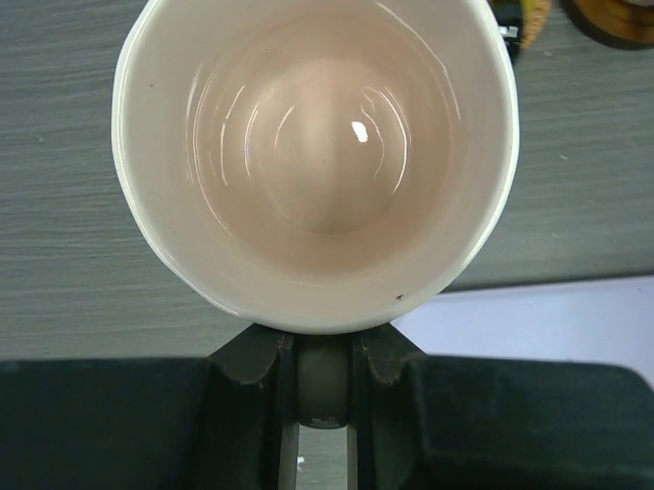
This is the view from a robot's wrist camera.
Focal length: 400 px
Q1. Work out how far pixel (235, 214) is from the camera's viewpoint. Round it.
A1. The depth at pixel (235, 214) is 12 cm.

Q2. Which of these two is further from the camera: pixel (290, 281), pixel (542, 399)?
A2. Between pixel (290, 281) and pixel (542, 399), the object deeper in the scene is pixel (290, 281).

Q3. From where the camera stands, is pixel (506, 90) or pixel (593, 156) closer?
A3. Comparing pixel (506, 90) and pixel (593, 156), the smaller distance from the camera belongs to pixel (506, 90).

